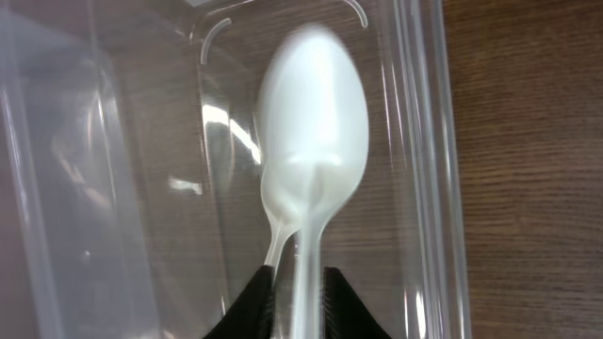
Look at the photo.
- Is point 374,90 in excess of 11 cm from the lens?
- Yep.
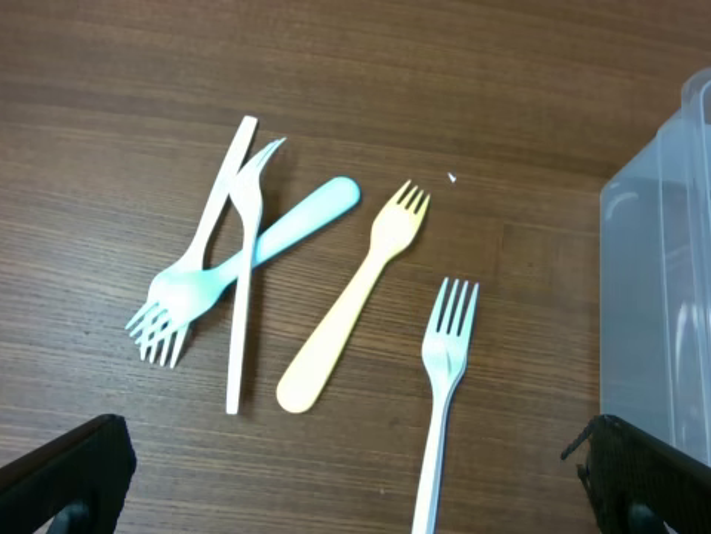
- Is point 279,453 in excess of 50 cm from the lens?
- Nope.
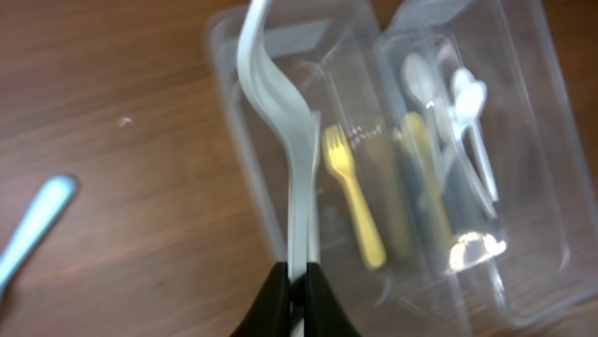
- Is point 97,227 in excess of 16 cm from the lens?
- Yep.
